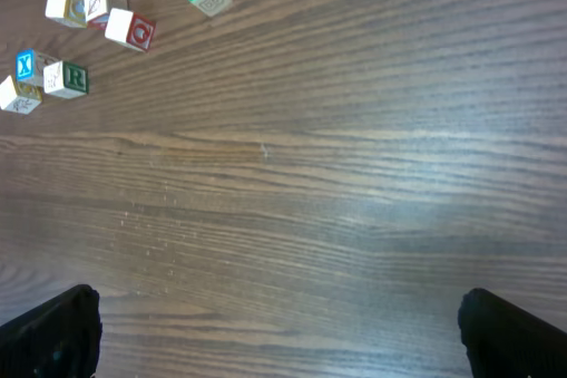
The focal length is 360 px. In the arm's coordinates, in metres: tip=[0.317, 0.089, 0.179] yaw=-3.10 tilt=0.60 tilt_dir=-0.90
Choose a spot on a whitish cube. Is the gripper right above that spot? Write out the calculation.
Whitish cube: pixel (216, 0)
Going straight down, the gripper lands at: (383, 235)
Gap right in the image: about -0.142 m
Gap up in the image: about 0.201 m
Image right, in the arm's axes = (cos(yaw), sin(yaw)) = (cos(-3.10), sin(-3.10)) = (-0.999, -0.042)
Image up, in the arm's axes = (-sin(yaw), cos(yaw)) = (0.042, -0.999)
Move = gap right * image right + gap up * image up = -0.142 * (-0.999, -0.042) + 0.201 * (0.042, -0.999) = (0.150, -0.195) m
Target = tip + move = (0.317, 0.089) + (0.150, -0.195) = (0.467, -0.106) m
Length of the move = sqrt(0.150^2 + (-0.195)^2) = 0.246 m
Lined up (within 0.02 m)? 0.246 >= 0.02, so no
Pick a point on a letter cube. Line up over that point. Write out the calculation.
Letter cube: pixel (65, 76)
Going straight down, the gripper lands at: (383, 235)
Gap right in the image: about -0.322 m
Gap up in the image: about 0.152 m
Image right, in the arm's axes = (cos(yaw), sin(yaw)) = (cos(-3.10), sin(-3.10)) = (-0.999, -0.042)
Image up, in the arm's axes = (-sin(yaw), cos(yaw)) = (0.042, -0.999)
Move = gap right * image right + gap up * image up = -0.322 * (-0.999, -0.042) + 0.152 * (0.042, -0.999) = (0.328, -0.138) m
Target = tip + move = (0.317, 0.089) + (0.328, -0.138) = (0.645, -0.049) m
Length of the move = sqrt(0.328^2 + (-0.138)^2) = 0.356 m
Already lined up (within 0.02 m)? 0.356 >= 0.02, so no
